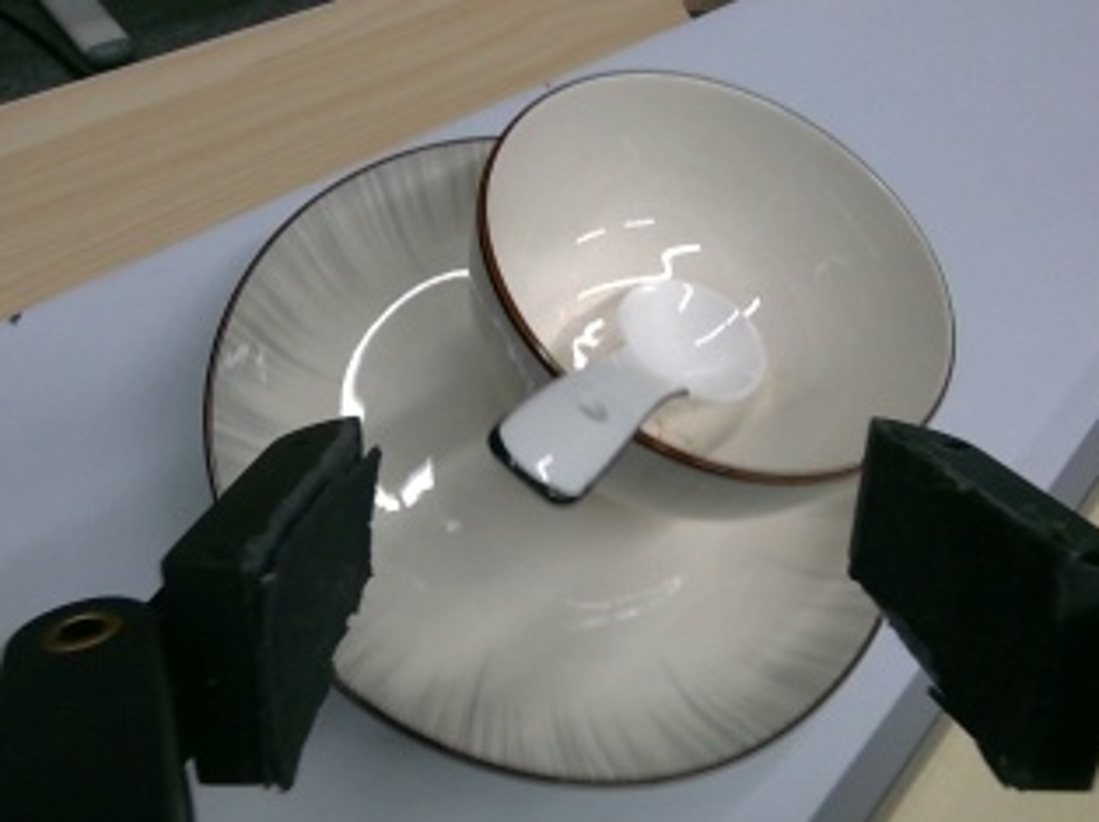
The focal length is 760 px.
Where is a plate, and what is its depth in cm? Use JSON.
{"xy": [593, 641], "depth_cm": 19.0}
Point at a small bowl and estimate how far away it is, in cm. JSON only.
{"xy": [656, 180], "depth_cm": 20.4}
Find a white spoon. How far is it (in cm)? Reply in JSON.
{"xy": [568, 435], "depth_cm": 12.0}
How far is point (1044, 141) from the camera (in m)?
0.368
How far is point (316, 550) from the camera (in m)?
0.078
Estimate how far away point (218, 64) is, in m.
0.286
